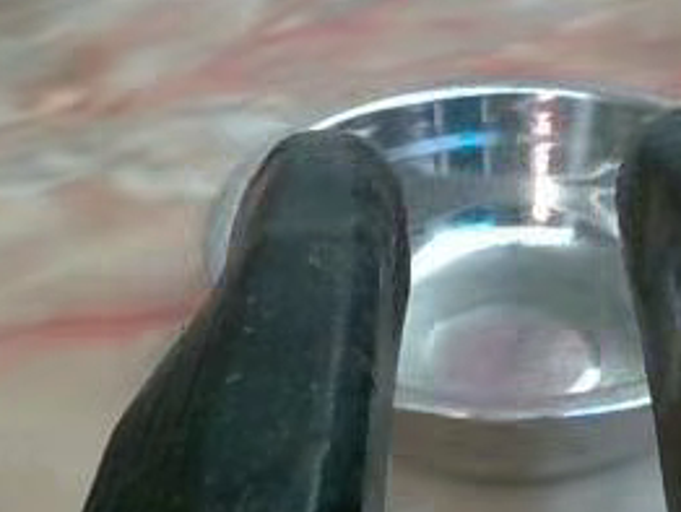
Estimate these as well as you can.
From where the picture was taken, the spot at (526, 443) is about 22.0 cm away.
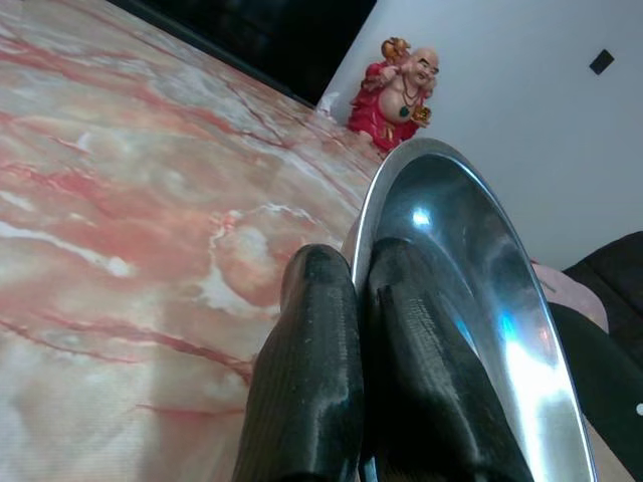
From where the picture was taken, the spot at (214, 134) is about 48.1 cm away.
